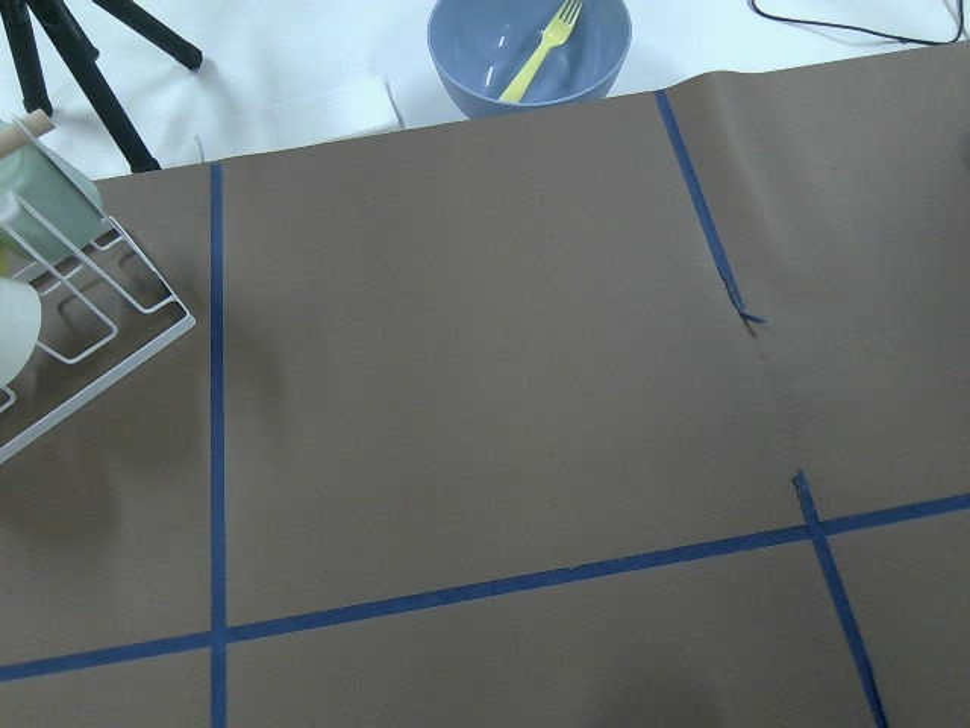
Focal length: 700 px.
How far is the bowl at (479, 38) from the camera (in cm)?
66.0
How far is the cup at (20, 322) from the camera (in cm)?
45.3
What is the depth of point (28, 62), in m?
0.699
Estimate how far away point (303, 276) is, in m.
0.566
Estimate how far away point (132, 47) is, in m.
0.819
